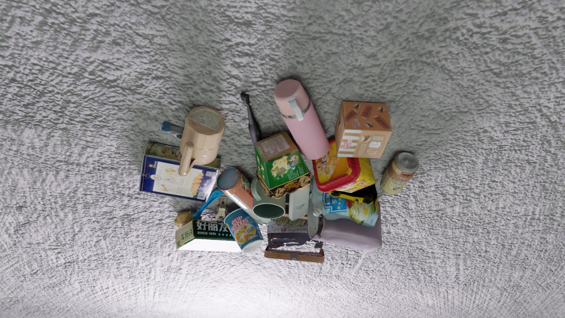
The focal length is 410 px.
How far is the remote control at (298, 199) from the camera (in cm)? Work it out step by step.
Opposite edges: (310, 183), (290, 219)
Actual size across the line of sight ≈ 10.8 cm
Size in the image = sqrt((310 - 290)^2 + (219 - 183)^2) = 41 px
Depth = focal length * actual size / size in the image = 410 * 10.8 / 41 = 108.0 cm
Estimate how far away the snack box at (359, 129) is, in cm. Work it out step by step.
Opposite edges: (363, 101), (363, 157)
Actual size across the line of sight ≈ 11.6 cm
Size in the image = 157 - 101 = 56 px
Depth = focal length * actual size / size in the image = 410 * 11.6 / 56 = 84.9 cm
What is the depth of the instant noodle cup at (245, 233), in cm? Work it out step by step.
Opposite edges: (233, 211), (257, 248)
Actual size across the line of sight ≈ 13.1 cm
Size in the image = sqrt((257 - 233)^2 + (248 - 211)^2) = 44 px
Depth = focal length * actual size / size in the image = 410 * 13.1 / 44 = 122.1 cm
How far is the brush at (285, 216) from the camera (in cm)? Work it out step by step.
Opposite edges: (285, 207), (307, 222)
Actual size across the line of sight ≈ 7.3 cm
Size in the image = sqrt((307 - 285)^2 + (222 - 207)^2) = 27 px
Depth = focal length * actual size / size in the image = 410 * 7.3 / 27 = 110.9 cm
